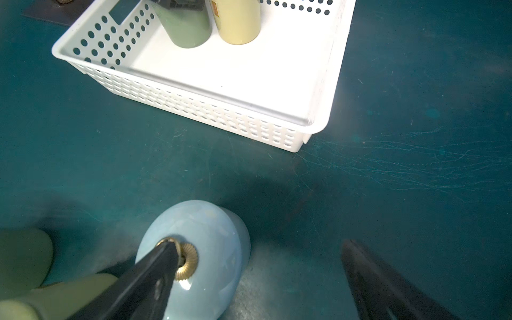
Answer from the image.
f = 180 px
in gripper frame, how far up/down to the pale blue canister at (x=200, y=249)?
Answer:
30 millimetres down.
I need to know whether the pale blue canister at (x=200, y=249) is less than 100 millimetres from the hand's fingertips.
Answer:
Yes.
